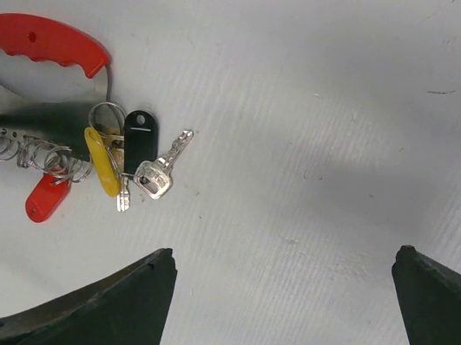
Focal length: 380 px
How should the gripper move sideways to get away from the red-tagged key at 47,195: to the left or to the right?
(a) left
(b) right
(b) right
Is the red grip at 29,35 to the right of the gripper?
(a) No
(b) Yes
(a) No
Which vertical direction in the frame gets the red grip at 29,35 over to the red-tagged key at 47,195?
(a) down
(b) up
(a) down
